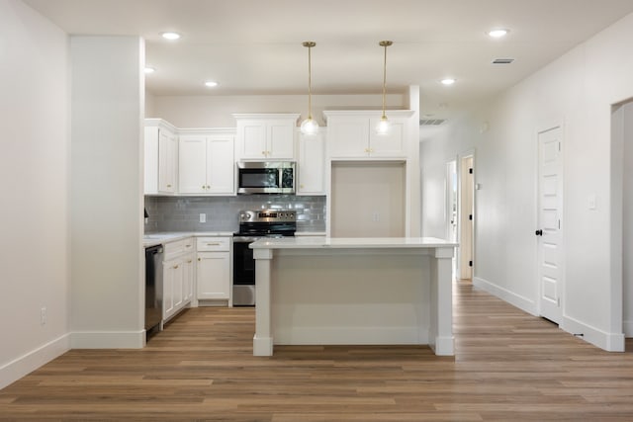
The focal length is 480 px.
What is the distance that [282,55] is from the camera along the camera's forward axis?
4.84 metres

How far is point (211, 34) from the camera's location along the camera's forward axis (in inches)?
167

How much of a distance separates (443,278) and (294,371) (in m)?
1.41

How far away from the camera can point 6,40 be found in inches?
131

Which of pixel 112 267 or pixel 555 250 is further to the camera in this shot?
pixel 555 250

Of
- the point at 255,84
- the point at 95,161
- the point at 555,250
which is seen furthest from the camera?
the point at 255,84

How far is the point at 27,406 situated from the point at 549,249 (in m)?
4.84

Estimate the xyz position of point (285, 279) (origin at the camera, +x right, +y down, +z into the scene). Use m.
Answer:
(-0.27, 0.59, 4.21)

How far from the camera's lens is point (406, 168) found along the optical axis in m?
6.00

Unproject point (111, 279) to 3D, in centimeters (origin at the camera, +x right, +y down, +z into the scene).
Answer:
(-179, 59, 421)

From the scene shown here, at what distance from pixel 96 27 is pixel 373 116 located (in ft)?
10.5

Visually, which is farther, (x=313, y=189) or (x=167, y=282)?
(x=313, y=189)

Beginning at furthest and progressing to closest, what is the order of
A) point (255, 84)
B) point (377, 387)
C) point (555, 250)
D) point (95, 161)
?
point (255, 84), point (555, 250), point (95, 161), point (377, 387)

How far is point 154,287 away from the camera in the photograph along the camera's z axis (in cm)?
454

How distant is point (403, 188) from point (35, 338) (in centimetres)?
435

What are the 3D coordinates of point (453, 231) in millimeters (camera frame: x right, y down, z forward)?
(2536, 385, 8961)

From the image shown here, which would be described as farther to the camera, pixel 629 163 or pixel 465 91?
pixel 465 91

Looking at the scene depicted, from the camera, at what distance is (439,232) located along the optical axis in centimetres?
969

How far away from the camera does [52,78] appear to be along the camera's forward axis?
391cm

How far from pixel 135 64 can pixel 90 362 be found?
8.27 ft

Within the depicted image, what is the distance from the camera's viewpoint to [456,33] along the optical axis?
4.19 meters

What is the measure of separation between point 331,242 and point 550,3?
96.7 inches

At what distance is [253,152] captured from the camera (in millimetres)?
6129
